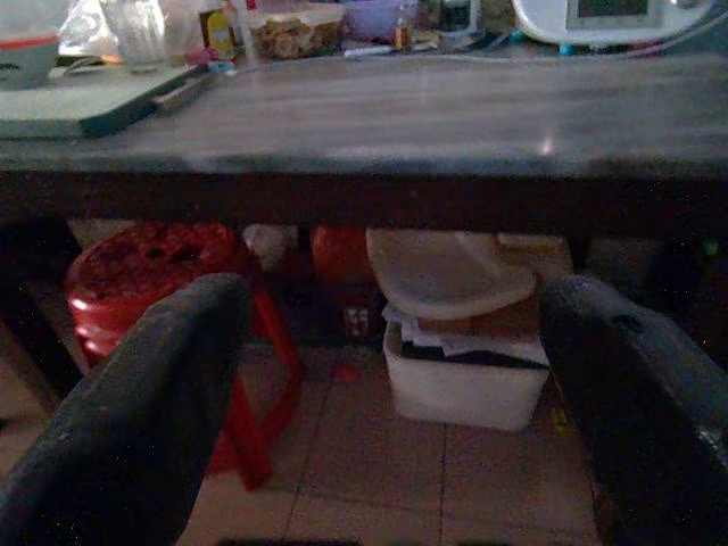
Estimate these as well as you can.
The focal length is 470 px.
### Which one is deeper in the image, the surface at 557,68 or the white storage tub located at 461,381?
The white storage tub located at 461,381 is farther.

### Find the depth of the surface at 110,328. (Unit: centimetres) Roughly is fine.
That's 65 cm.

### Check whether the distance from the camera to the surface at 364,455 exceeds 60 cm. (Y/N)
Y

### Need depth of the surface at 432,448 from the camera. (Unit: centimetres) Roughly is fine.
Looks like 92 cm.

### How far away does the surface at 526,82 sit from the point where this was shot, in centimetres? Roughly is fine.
The surface at 526,82 sits about 55 cm away.

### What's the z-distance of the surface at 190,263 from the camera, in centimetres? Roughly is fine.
Maybe 72 cm.

